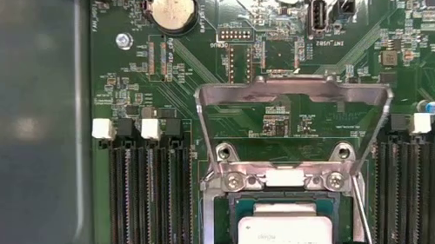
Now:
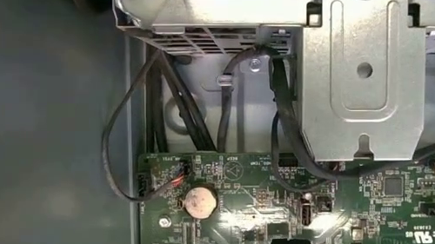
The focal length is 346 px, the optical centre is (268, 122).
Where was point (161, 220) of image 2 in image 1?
[119, 38]
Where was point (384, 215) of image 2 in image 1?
[426, 34]
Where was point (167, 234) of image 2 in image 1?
[128, 60]
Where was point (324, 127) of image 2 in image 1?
out of view
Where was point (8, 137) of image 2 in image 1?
out of view
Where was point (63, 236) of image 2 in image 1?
out of view
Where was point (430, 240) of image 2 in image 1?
out of view
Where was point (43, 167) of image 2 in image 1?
out of view
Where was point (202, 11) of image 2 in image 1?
out of view
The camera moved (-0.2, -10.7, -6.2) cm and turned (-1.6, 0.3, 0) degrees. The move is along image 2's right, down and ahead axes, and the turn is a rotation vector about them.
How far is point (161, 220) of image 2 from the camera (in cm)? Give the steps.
Match in image 1: (119, 38)
Lens distortion: small
With the camera's turn undone = (119, 38) rotated by (1.6, -0.3, 0) degrees = (116, 27)
Disparity in y = 27 − 220 = -193 px
Pixels from centre = 27 − 122 = -95 px
Depth = (focal length × move down − pixels from centre × move ahead) ÷ disparity = (346 × (-10.7) − (-95) × (-6.2)) ÷ (-193) = (-3702.2 − 589) ÷ (-193) = -4291.2 ÷ (-193) = 22.2 cm
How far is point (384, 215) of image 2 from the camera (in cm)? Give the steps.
Match in image 1: (426, 34)
Lens distortion: small
With the camera's turn undone = (426, 34) rotated by (1.6, -0.3, 0) degrees = (425, 24)
Disparity in y = 24 − 215 = -191 px
Pixels from centre = 24 − 122 = -98 px
Depth = (focal length × move down − pixels from centre × move ahead) ÷ disparity = (346 × (-10.7) − (-98) × (-6.2)) ÷ (-191) = (-3702.2 − 607.6) ÷ (-191) = -4309.8 ÷ (-191) = 22.6 cm
